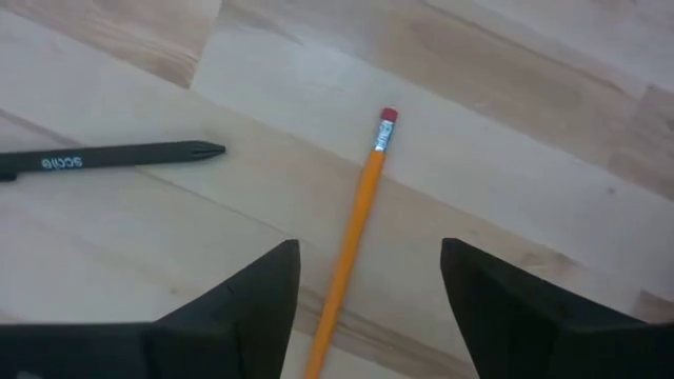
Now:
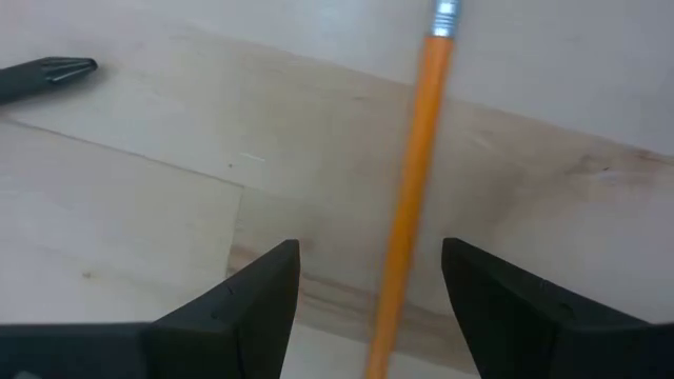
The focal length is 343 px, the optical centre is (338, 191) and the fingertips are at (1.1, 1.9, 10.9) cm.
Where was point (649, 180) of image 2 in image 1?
[566, 274]
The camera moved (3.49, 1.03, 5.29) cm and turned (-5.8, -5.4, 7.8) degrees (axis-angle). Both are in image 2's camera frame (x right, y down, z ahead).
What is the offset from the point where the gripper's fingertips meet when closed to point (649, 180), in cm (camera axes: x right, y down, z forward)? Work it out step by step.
Match in image 1: (566, 274)
Lens distortion: small
Without the rotation = (566, 274) rotated by (5.8, 5.4, -7.8) degrees = (619, 207)
Disparity in x = 619 - 649 = -30 px
Pixels from centre = 619 - 338 = 281 px
Depth = (focal length × move right - pixels from centre × move ahead) / disparity = (343 × 3.49 - 281 × 5.29) / (-30) = (1197.07 - 1486.49) / (-30) = -289.42 / (-30) = 9.6 cm
Right of the camera = (x - centre x) × depth / focal length = (649 - 338) × 9.6 / 343 = 8.7 cm
Down from the camera = (y - centre y) × depth / focal length = (180 - 191) × 9.6 / 343 = -0.3 cm
From the fingertips = (right, down, depth) - fingertips = (8.7, -0.3, 9.6) - (1.1, 1.9, 10.9) = (7.6, -2.2, -1.3) cm
Would the fingertips close on that exact spot? no
